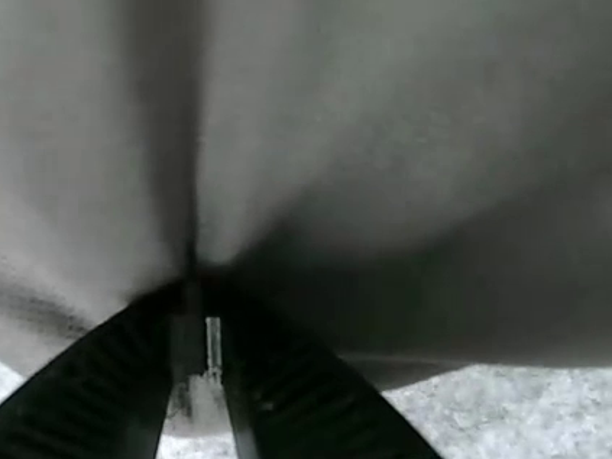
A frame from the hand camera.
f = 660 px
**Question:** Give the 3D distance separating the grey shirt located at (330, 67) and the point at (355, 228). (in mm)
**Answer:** Close to 30 millimeters.

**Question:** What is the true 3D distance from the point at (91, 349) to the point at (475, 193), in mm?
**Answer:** roughly 68 millimeters

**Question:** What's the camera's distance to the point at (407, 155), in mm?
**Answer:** About 110 millimeters from the camera.

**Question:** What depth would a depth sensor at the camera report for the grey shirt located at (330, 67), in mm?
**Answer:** Around 101 millimeters.

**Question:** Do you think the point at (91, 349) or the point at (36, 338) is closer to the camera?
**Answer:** The point at (91, 349) sits closer.

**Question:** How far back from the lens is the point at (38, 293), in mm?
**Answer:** About 117 millimeters from the camera.

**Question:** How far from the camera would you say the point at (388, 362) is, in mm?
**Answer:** Roughly 134 millimeters.

